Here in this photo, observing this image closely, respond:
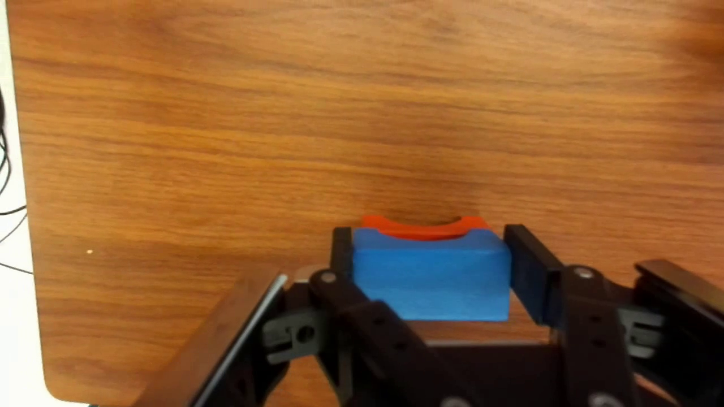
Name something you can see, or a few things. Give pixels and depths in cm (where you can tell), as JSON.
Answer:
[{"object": "orange block", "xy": [421, 230]}, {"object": "blue block", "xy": [432, 282], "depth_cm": 15.7}]

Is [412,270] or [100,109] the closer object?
[412,270]

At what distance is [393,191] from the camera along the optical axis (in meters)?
0.218

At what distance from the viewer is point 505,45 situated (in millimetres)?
199

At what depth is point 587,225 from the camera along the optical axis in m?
0.221

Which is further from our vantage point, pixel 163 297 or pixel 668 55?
pixel 163 297

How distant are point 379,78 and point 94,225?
173mm

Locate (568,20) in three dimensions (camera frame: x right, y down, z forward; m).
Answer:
(0.097, -0.087, 0.196)

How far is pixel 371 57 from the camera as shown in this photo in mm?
202

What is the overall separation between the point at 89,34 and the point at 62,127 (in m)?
0.049

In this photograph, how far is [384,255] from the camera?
15.7 centimetres

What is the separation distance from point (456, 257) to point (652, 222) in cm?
13.5

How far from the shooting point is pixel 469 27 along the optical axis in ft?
0.650

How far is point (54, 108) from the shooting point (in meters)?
0.212

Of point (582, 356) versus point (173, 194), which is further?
point (173, 194)

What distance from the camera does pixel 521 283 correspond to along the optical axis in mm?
149

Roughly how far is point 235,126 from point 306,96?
0.130ft

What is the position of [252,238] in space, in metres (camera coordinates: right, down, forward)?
(-0.060, 0.019, 0.226)
